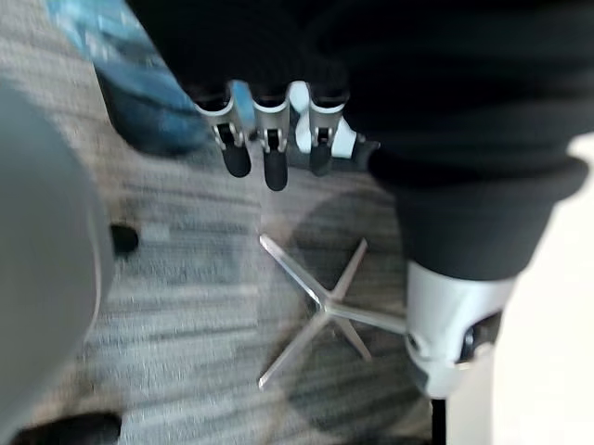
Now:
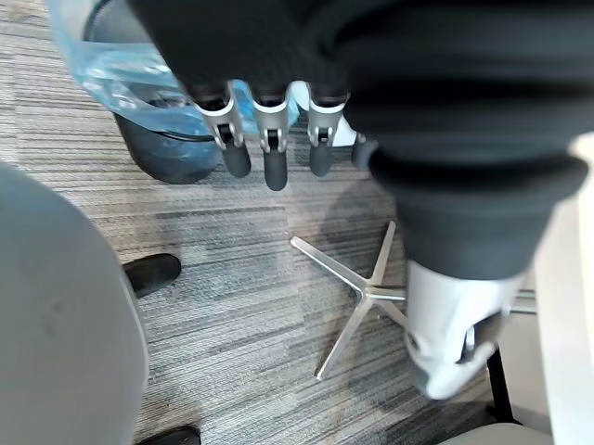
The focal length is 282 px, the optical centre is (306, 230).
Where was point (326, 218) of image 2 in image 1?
[300, 223]
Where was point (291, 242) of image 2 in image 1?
[260, 241]
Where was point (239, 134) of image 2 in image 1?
on the gripper
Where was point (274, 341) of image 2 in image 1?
[222, 340]
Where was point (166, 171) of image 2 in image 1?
[142, 140]
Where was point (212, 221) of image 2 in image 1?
[181, 201]
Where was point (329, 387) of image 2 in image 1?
[269, 398]
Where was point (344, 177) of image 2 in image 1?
[325, 187]
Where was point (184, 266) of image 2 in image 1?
[141, 243]
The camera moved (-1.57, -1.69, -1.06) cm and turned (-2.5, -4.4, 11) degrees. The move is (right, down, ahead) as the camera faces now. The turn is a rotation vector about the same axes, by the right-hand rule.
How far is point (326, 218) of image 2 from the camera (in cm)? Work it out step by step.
In image 1: (300, 223)
Lens distortion: small
With the camera's turn undone = (300, 223) rotated by (2.5, 4.4, -11) degrees = (319, 210)
Shift in y = 210 - 218 = -8 px, too small to triangulate
Depth ≈ 72.5 cm
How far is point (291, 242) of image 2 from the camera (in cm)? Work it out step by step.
In image 1: (260, 241)
Lens distortion: small
With the camera's turn undone = (260, 241) rotated by (2.5, 4.4, -11) degrees = (284, 235)
Shift in x = 284 - 291 = -7 px, too small to triangulate
Depth ≈ 66.1 cm
